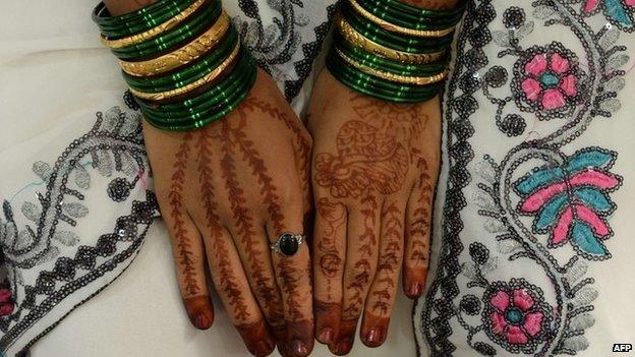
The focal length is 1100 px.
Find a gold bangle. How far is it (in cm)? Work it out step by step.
Location: (393, 75)
Edges: (335, 50), (442, 79)
Apparent span = √((442 − 335)² + (79 − 50)²) = 111 px
Actual span ≈ 6.2 cm
Distance from the camera = focal length × actual span ÷ apparent span = 1100 × 6.2 ÷ 111 = 61.4 cm
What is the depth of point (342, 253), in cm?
63.5
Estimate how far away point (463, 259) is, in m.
0.629
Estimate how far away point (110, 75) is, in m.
0.611
